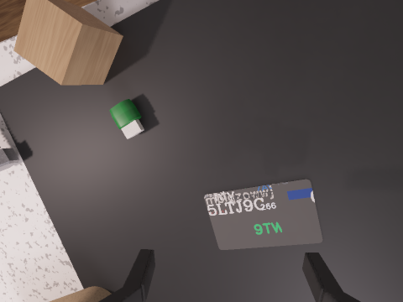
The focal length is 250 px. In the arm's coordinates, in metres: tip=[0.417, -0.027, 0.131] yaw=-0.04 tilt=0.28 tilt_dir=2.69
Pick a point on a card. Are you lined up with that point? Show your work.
Card: pixel (264, 215)
Spot straight below the gripper: (246, 200)
Offset right in the picture ≈ 0.016 m
Offset up in the picture ≈ -0.012 m
Picture right, in the arm's axes = (cos(yaw), sin(yaw)) = (cos(-0.04), sin(-0.04)) = (0.999, -0.040)
Picture up, in the arm's axes = (-sin(yaw), cos(yaw)) = (0.040, 0.999)
Move = offset right × picture right + offset up × picture up = 0.016 × (0.999, -0.040) + (-0.012) × (0.040, 0.999) = (0.016, -0.013) m
Target = tip + move = (0.417, -0.027) + (0.016, -0.013) = (0.433, -0.040) m
Length of the move = √(0.016² + (-0.013)²) = 0.021 m
Lined up (within 0.02 m)? 0.021 ≥ 0.02, so no
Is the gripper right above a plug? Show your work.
Plug: pixel (127, 118)
Spot straight below the gripper: (246, 200)
Offset right in the picture ≈ -0.096 m
Offset up in the picture ≈ 0.064 m
Picture right, in the arm's axes = (cos(yaw), sin(yaw)) = (cos(-0.04), sin(-0.04)) = (0.999, -0.040)
Picture up, in the arm's axes = (-sin(yaw), cos(yaw)) = (0.040, 0.999)
Move = offset right × picture right + offset up × picture up = -0.096 × (0.999, -0.040) + 0.064 × (0.040, 0.999) = (-0.093, 0.068) m
Target = tip + move = (0.417, -0.027) + (-0.093, 0.068) = (0.324, 0.041) m
Length of the move = √((-0.093)² + 0.068²) = 0.115 m
Lined up (within 0.02 m)? 0.115 ≥ 0.02, so no
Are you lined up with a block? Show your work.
Block: pixel (66, 42)
Spot straight below the gripper: (246, 200)
Offset right in the picture ≈ -0.117 m
Offset up in the picture ≈ 0.117 m
Picture right, in the arm's axes = (cos(yaw), sin(yaw)) = (cos(-0.04), sin(-0.04)) = (0.999, -0.040)
Picture up, in the arm's axes = (-sin(yaw), cos(yaw)) = (0.040, 0.999)
Move = offset right × picture right + offset up × picture up = -0.117 × (0.999, -0.040) + 0.117 × (0.040, 0.999) = (-0.112, 0.122) m
Target = tip + move = (0.417, -0.027) + (-0.112, 0.122) = (0.305, 0.095) m
Length of the move = √((-0.112)² + 0.122²) = 0.166 m
Lined up (within 0.02 m)? 0.166 ≥ 0.02, so no
